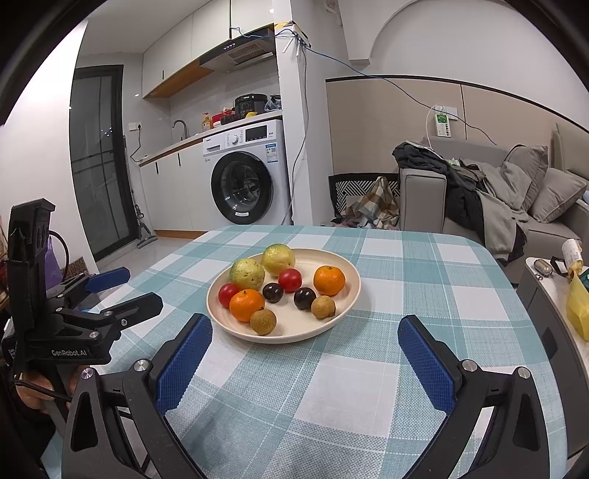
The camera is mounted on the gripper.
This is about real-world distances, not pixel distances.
> How long would a straight line from the point at (202,126) to the point at (381,330) be?
Around 96.2 inches, point to point.
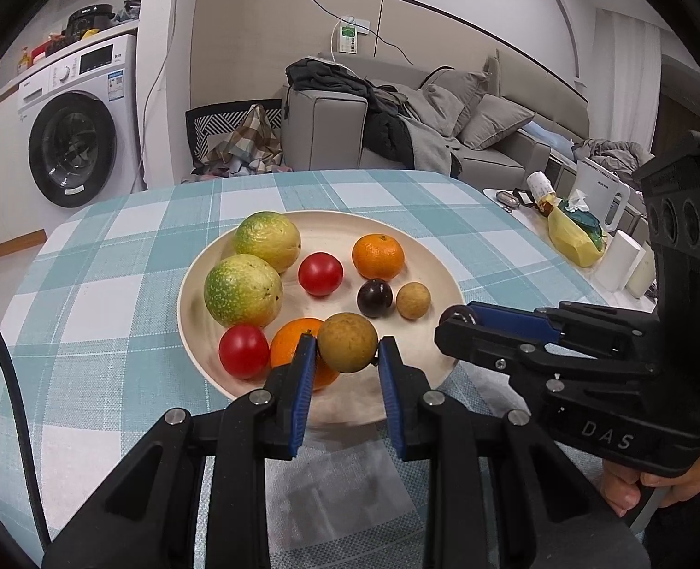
> How long would a straight line from the point at (340,250) to the point at (179,234) be?
Around 7.8 inches, point to point.
